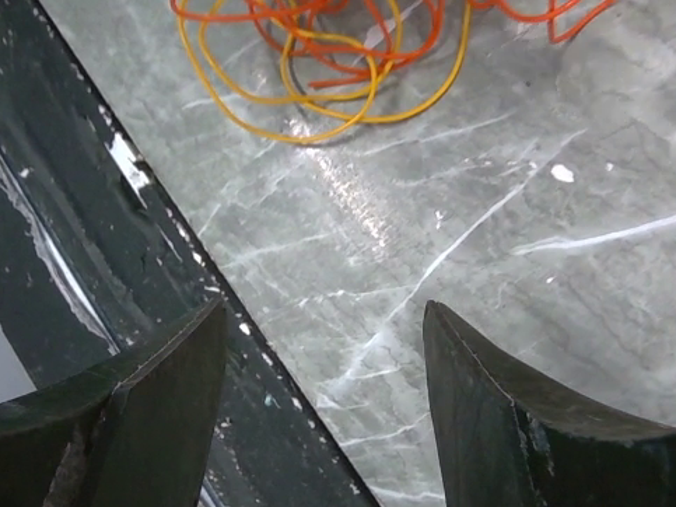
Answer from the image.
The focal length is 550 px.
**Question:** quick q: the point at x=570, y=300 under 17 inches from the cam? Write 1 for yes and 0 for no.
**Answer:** 1

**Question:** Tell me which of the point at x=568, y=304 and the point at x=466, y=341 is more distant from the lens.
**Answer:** The point at x=568, y=304.

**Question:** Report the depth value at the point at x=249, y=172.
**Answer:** 9.3 inches.

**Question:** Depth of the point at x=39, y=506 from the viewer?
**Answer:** 2.4 inches.

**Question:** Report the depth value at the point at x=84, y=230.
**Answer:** 10.4 inches.

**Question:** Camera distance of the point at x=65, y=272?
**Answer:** 10.6 inches.

